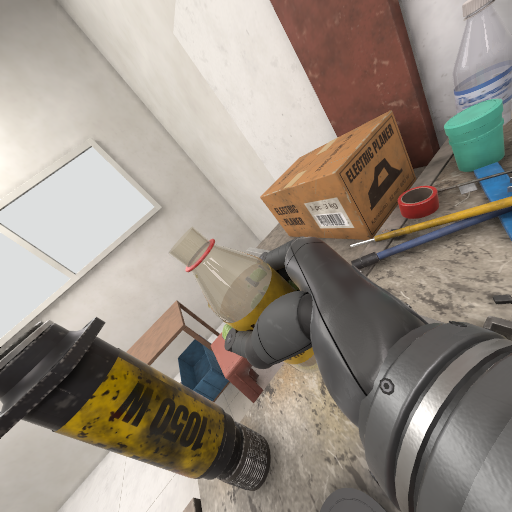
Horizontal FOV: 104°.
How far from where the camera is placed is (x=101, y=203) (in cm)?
150.7

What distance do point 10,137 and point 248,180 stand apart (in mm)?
1545

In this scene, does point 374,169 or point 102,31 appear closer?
point 374,169

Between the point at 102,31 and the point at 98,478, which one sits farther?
the point at 98,478

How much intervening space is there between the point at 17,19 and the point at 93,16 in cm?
55.1

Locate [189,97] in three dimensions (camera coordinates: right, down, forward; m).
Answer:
(-0.368, -0.876, 1.098)

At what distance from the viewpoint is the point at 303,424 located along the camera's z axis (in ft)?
0.78

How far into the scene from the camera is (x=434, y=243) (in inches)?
11.63

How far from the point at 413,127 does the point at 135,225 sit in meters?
1.76

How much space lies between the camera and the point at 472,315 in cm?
21.0

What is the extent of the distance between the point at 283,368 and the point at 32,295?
6.402ft

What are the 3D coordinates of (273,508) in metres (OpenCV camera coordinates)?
(0.018, 0.256, 0.202)

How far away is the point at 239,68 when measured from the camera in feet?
2.46

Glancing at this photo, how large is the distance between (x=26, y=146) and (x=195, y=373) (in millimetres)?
1917

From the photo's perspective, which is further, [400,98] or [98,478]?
[98,478]

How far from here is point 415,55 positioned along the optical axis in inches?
16.99

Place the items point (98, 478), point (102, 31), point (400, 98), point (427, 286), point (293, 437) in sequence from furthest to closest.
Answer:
point (98, 478) → point (102, 31) → point (400, 98) → point (427, 286) → point (293, 437)

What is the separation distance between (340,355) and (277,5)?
79.5 centimetres

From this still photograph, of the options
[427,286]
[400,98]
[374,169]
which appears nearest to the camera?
[427,286]

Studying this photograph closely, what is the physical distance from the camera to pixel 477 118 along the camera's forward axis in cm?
29.5

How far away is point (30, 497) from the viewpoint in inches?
60.21

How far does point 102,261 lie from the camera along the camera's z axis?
5.109 feet

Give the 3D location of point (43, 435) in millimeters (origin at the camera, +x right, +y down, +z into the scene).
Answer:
(-1627, 1374, 1521)
